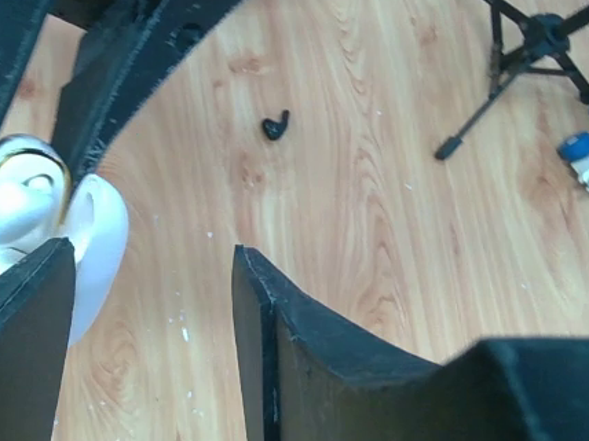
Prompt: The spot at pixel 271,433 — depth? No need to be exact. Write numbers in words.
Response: ten centimetres

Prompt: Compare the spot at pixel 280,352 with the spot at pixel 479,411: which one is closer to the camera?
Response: the spot at pixel 479,411

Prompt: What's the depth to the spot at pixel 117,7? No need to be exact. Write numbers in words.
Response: seventeen centimetres

